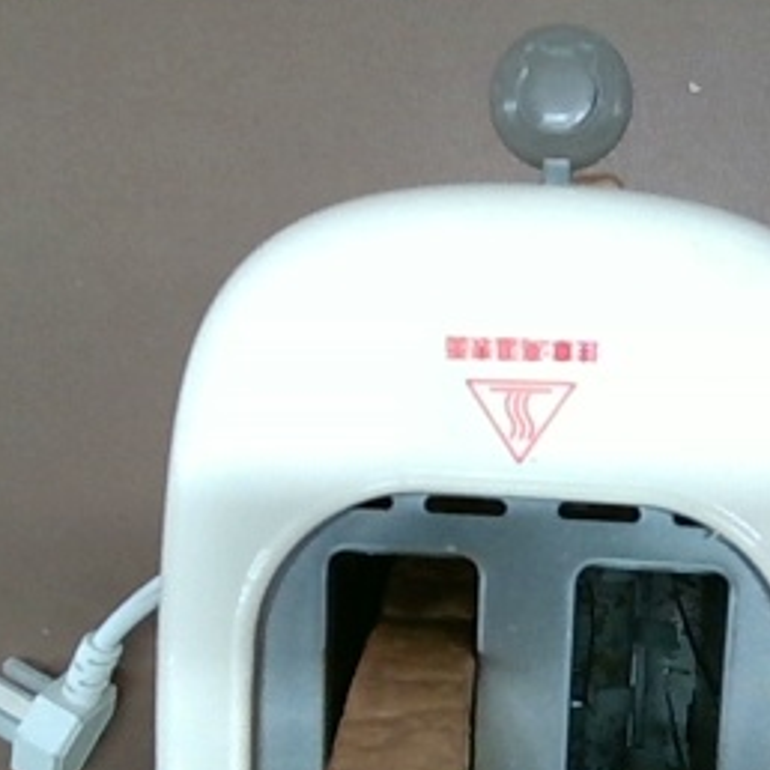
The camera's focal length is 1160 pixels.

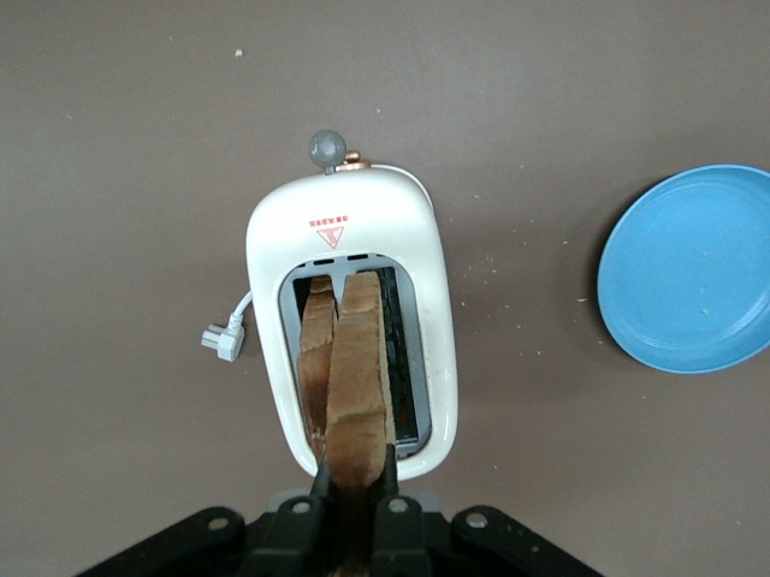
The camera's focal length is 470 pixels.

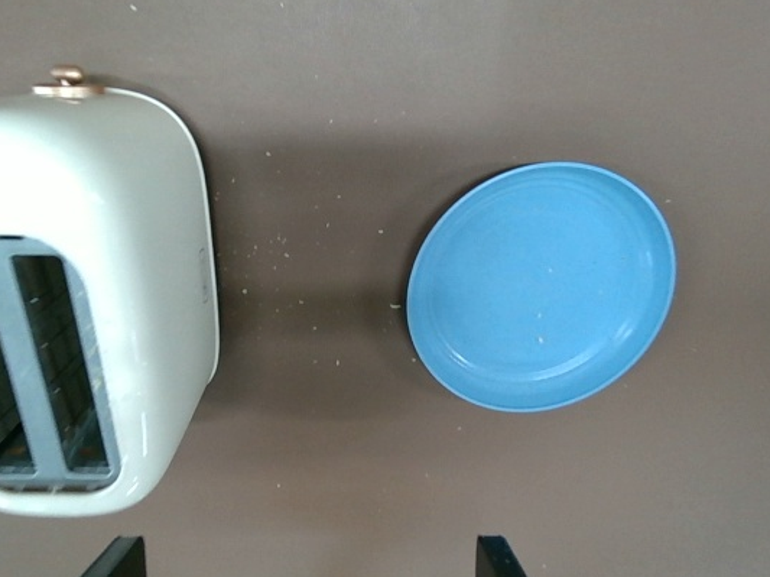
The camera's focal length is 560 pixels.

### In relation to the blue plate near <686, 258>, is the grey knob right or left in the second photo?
left

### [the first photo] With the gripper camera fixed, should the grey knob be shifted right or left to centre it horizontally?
left

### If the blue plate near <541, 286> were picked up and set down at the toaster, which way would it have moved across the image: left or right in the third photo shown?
left

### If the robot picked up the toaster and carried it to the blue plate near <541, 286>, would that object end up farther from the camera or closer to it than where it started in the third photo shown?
farther

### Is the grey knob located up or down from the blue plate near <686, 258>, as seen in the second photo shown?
up

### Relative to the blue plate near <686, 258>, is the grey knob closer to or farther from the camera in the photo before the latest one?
closer

